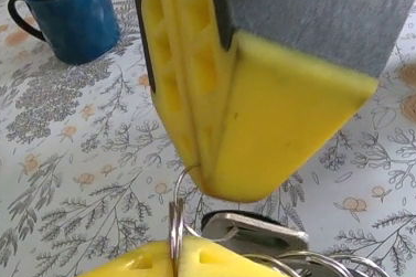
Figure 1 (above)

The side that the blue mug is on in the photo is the left.
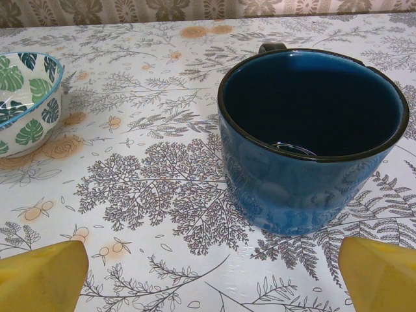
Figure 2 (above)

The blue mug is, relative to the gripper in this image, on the right.
